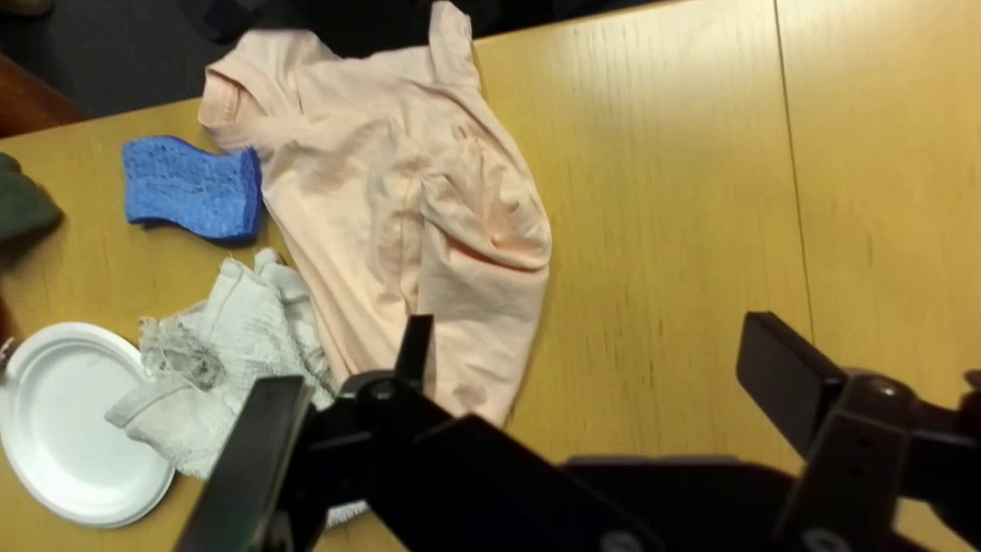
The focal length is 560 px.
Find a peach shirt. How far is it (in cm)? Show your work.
Location: (382, 175)
Edges: (293, 262), (528, 167)
Span in the image = √((528 − 293)² + (262 − 167)²) = 253 px
Real span ≈ 18.3 cm
Distance from the camera = focal length × real span ÷ span in the image = 560 × 18.3 ÷ 253 = 40.5 cm
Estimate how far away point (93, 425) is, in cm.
47.7
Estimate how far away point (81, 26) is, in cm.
135.2
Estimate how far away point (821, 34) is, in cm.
36.1
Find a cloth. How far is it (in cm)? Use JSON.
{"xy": [245, 338], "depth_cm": 38.8}
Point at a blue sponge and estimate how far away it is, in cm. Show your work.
Location: (191, 187)
Edges: (184, 229), (197, 148)
Span in the image = √((197 − 184)² + (229 − 148)²) = 82 px
Real span ≈ 6.2 cm
Distance from the camera = focal length × real span ÷ span in the image = 560 × 6.2 ÷ 82 = 42.3 cm
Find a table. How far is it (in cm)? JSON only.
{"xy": [652, 231], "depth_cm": 39.3}
